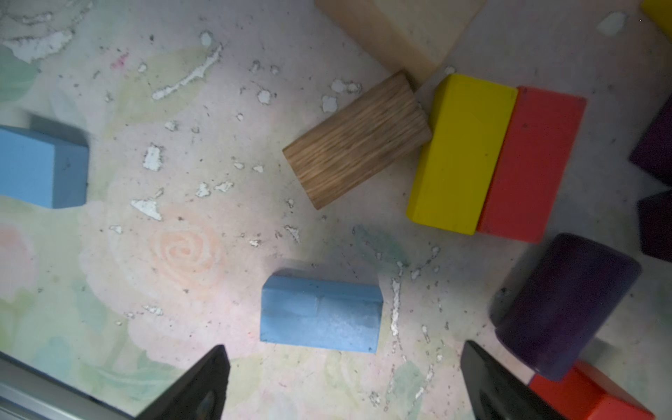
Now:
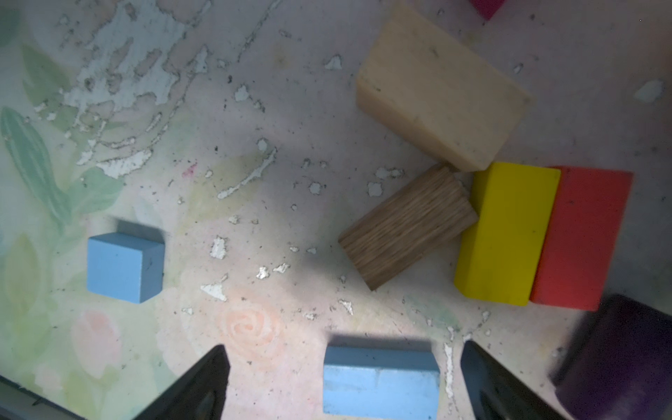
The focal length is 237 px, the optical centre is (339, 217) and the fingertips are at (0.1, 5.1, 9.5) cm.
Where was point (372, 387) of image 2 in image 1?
[313, 315]
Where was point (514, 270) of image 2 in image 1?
[464, 195]
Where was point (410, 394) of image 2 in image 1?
[352, 324]
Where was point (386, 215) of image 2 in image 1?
[336, 124]
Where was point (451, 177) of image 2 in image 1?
[407, 88]
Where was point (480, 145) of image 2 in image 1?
[434, 35]
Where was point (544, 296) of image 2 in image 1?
[491, 226]
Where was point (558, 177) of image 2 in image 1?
[515, 97]
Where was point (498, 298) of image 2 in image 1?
[446, 225]
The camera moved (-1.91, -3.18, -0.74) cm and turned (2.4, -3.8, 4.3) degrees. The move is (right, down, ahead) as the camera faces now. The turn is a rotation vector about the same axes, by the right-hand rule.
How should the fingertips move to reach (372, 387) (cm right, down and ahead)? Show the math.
In image 1: (313, 315)
Lens distortion: small
Without the rotation = (313, 315) rotated by (-2.4, 3.8, -4.3) degrees = (336, 328)
Disparity in y = 328 - 387 = -59 px
Pixels from centre = 328 - 217 = 111 px
Depth = (focal length * move down - pixels from centre * move ahead) / disparity = (237 * (-3.18) - 111 * (-0.74)) / (-59) = (-753.66 - (-82.14)) / (-59) = -671.52 / (-59) = 11.4 cm
Right of the camera ≈ 1.6 cm
Down from the camera ≈ 7.6 cm
From the fingertips = (right, down, depth) - fingertips = (1.6, 7.6, 11.4) - (0.1, 5.1, 9.5) = (1.5, 2.5, 1.9) cm
Would closing now pinch that exact spot? no
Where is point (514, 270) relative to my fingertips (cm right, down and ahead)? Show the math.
In image 1: (464, 195)
Lens distortion: small
Without the rotation = (464, 195) rotated by (-2.4, 3.8, -4.3) degrees = (483, 194)
Disparity in y = 194 - 270 = -76 px
Pixels from centre = 194 - 217 = -23 px
Depth = (focal length * move down - pixels from centre * move ahead) / disparity = (237 * (-3.18) - (-23) * (-0.74)) / (-76) = (-753.66 - 17.02) / (-76) = -770.68 / (-76) = 10.1 cm
Right of the camera ≈ 7.5 cm
Down from the camera ≈ 2.1 cm
From the fingertips = (right, down, depth) - fingertips = (7.5, 2.1, 10.1) - (0.1, 5.1, 9.5) = (7.4, -3.0, 0.6) cm
Would closing now pinch that exact spot? no
